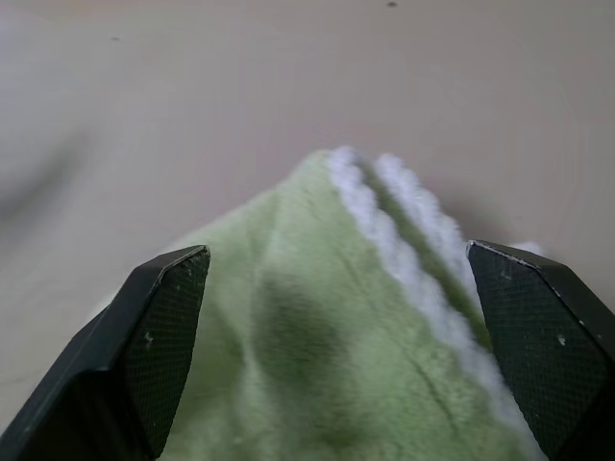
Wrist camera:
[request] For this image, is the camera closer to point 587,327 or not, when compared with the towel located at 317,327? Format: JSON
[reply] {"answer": true}
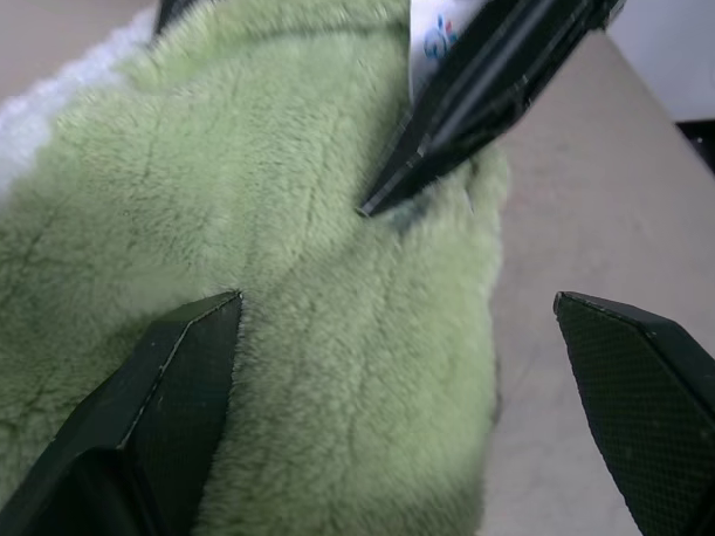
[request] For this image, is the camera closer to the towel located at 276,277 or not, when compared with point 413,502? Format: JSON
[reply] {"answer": false}
